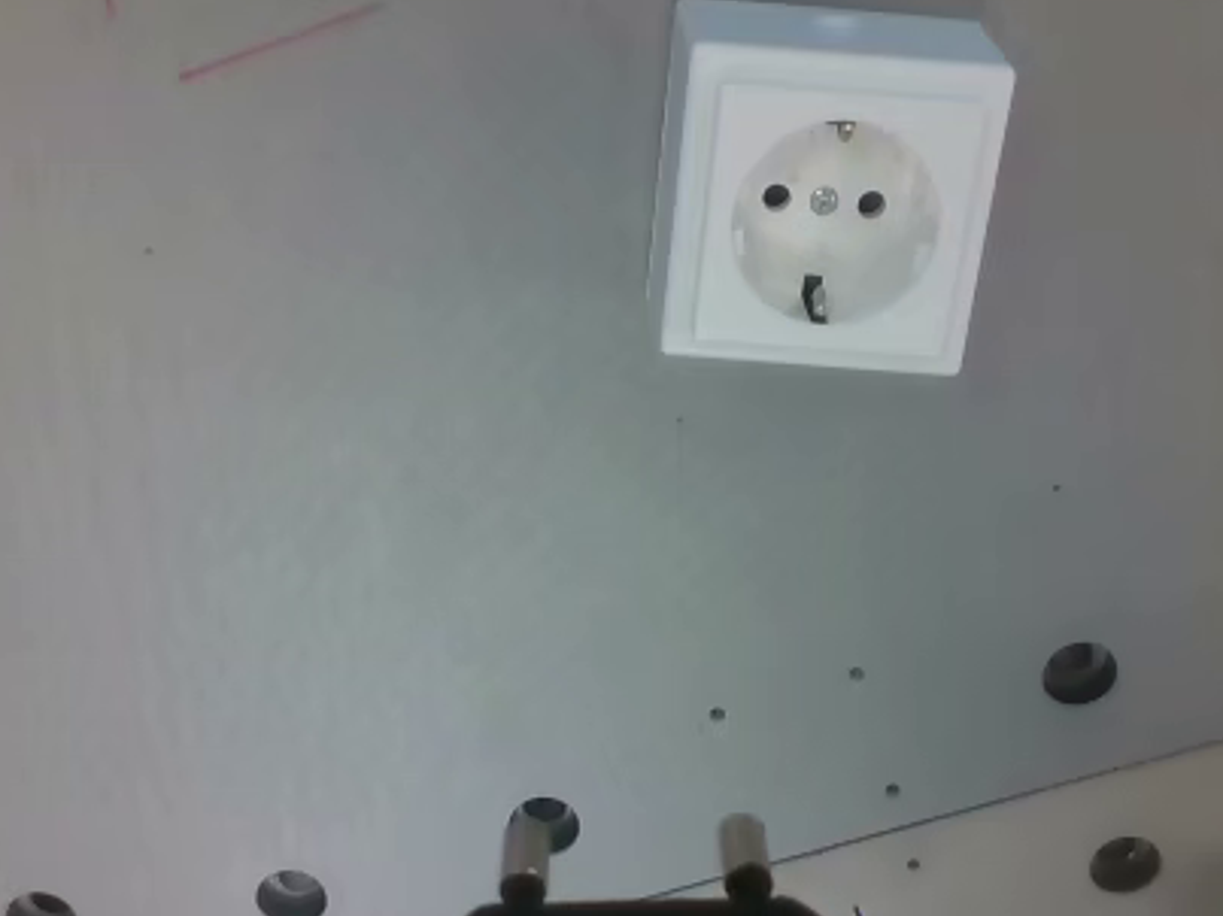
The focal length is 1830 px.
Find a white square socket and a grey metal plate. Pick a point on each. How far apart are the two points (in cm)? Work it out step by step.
White square socket: pixel (830, 144), depth ≈ 35.2 cm
Grey metal plate: pixel (171, 492), depth ≈ 43.1 cm
Difference in the image plane ≈ 15.8 cm
Depth difference = 43.1 − 35.2 = 7.9 cm
Total distance = √(difference in the image plane² + depth difference²) = √(15.8² + 7.9²) = 17.7 cm
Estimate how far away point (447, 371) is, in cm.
41.7
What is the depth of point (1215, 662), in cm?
45.3
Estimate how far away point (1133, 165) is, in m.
0.395
